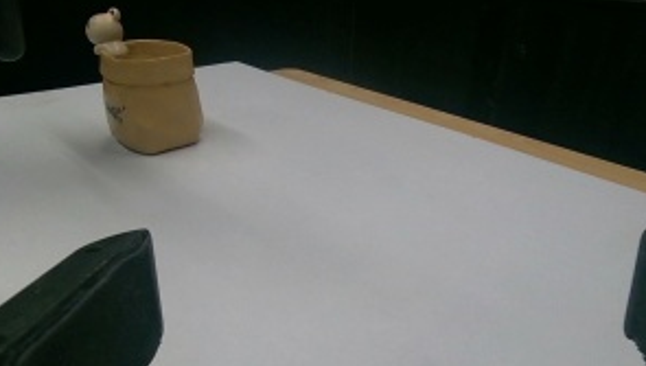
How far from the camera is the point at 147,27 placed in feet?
2.44

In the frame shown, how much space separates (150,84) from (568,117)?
1.83 meters

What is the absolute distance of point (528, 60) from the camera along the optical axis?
1628 millimetres

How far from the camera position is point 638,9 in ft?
3.13

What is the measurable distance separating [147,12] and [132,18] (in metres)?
0.03

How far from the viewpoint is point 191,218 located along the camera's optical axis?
12.24 inches

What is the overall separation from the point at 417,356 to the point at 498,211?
15.6cm

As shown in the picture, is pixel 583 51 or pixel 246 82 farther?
pixel 583 51

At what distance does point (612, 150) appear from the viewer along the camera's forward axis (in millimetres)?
1806

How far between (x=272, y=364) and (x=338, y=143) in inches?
10.32

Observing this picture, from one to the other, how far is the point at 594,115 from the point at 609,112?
5.2 cm

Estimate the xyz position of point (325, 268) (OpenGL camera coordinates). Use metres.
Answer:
(0.002, -0.048, -0.264)

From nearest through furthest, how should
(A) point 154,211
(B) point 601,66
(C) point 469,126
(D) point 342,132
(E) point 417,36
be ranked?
(A) point 154,211 → (D) point 342,132 → (C) point 469,126 → (E) point 417,36 → (B) point 601,66

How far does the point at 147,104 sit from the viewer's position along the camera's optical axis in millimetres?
383

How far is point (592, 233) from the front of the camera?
30.2 cm

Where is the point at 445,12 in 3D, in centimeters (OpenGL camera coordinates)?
(39.5, 54.6, -154.0)

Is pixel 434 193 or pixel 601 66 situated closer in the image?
pixel 434 193

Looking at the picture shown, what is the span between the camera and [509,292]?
0.808 feet

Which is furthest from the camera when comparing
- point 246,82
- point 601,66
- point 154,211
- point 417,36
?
point 601,66

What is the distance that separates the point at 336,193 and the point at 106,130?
23.8 centimetres

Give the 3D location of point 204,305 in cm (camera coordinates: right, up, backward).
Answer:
(-5.8, -6.1, -23.5)

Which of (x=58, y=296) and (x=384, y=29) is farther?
(x=384, y=29)

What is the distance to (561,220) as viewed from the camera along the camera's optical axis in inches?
12.48
